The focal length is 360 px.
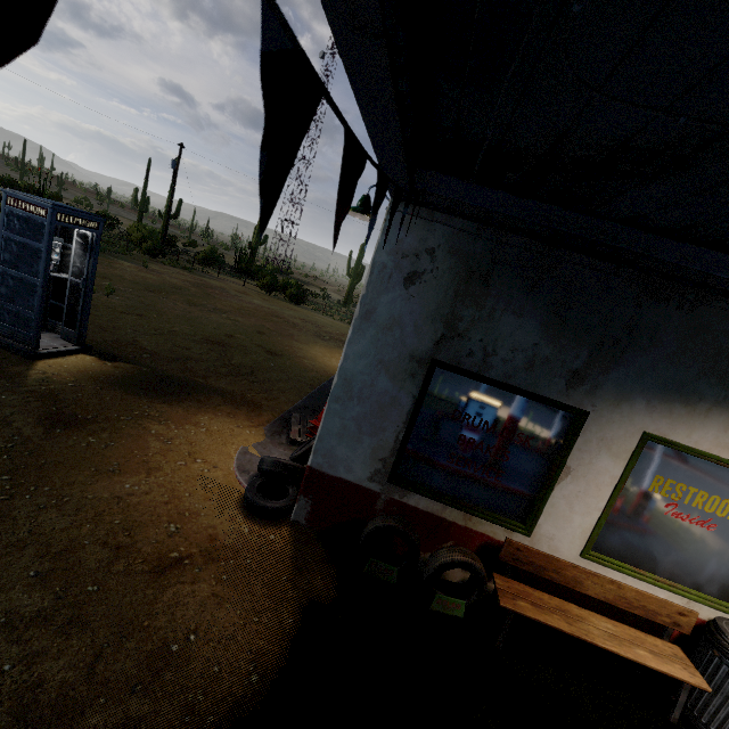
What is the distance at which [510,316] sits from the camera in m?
3.83

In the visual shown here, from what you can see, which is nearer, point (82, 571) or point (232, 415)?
point (82, 571)

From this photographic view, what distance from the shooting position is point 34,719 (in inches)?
88.4

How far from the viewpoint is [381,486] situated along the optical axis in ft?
14.4

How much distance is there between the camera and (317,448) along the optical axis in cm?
445

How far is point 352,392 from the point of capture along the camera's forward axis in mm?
4262

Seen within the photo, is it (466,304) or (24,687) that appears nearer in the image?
(24,687)

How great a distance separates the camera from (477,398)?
4.08 m

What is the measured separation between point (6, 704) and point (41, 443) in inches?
123

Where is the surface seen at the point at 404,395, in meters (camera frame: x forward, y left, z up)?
(4.16, -0.46, -0.36)

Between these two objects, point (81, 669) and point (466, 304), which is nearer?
point (81, 669)

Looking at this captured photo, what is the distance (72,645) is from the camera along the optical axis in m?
2.64

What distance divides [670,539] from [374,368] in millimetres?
3724

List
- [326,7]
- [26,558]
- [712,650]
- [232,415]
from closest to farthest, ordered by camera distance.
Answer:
[326,7], [26,558], [712,650], [232,415]

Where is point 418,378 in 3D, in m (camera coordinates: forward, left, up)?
(4.11, -0.61, -0.16)

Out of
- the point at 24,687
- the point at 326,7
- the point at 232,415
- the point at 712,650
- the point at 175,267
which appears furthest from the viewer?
the point at 175,267

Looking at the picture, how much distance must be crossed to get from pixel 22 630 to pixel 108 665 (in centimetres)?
68

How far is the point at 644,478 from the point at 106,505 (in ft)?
19.0

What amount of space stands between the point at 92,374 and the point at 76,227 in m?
2.64

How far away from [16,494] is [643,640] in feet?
21.8

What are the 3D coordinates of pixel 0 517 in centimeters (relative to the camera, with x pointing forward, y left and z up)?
(340, 340, -143)

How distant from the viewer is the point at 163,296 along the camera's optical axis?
604 inches

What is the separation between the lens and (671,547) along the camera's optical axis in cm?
398
